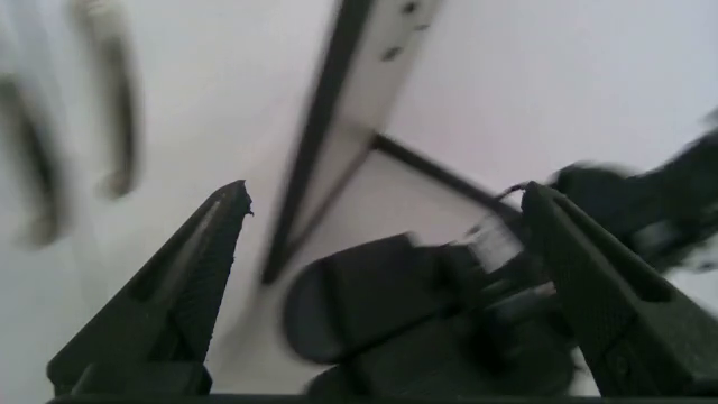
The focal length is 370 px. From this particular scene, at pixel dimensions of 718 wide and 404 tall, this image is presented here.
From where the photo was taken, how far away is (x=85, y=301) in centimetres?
25.7

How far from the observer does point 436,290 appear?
32.6 centimetres

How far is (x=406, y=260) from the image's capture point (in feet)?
1.15

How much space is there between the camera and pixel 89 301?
25.9cm

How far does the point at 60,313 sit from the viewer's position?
247 mm

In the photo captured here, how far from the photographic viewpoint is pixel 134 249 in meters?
0.30

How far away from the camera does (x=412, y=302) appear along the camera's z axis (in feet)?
1.06
